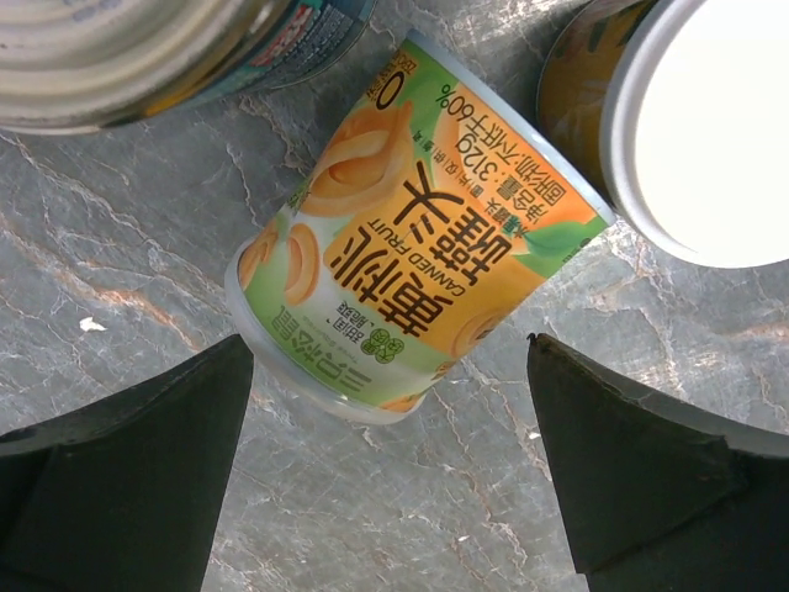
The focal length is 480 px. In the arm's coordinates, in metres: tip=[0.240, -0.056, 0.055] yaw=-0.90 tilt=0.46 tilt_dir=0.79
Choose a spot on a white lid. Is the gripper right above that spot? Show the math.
White lid: pixel (705, 163)
Spot straight below the gripper: (388, 351)
Gap right in the picture ≈ 0.067 m
Gap up in the picture ≈ 0.062 m
Picture right, in the arm's axes = (cos(yaw), sin(yaw)) = (cos(-0.90), sin(-0.90)) = (0.622, -0.783)
Picture up, in the arm's axes = (-sin(yaw), cos(yaw)) = (0.783, 0.622)
Move = gap right × picture right + gap up × picture up = 0.067 × (0.622, -0.783) + 0.062 × (0.783, 0.622) = (0.090, -0.014) m
Target = tip + move = (0.240, -0.056) + (0.090, -0.014) = (0.330, -0.070) m
Length of the move = √(0.090² + (-0.014)²) = 0.091 m
Lined up (within 0.02 m)? 0.091 ≥ 0.02, so no
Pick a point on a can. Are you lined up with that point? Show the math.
Can: pixel (437, 210)
Spot straight below the gripper: (388, 351)
Gap right in the picture ≈ 0.013 m
Gap up in the picture ≈ 0.051 m
Picture right, in the arm's axes = (cos(yaw), sin(yaw)) = (cos(-0.90), sin(-0.90)) = (0.622, -0.783)
Picture up, in the arm's axes = (-sin(yaw), cos(yaw)) = (0.783, 0.622)
Move = gap right × picture right + gap up × picture up = 0.013 × (0.622, -0.783) + 0.051 × (0.783, 0.622) = (0.048, 0.022) m
Target = tip + move = (0.240, -0.056) + (0.048, 0.022) = (0.288, -0.034) m
Length of the move = √(0.048² + 0.022²) = 0.053 m
Lined up (within 0.02 m)? 0.053 ≥ 0.02, so no
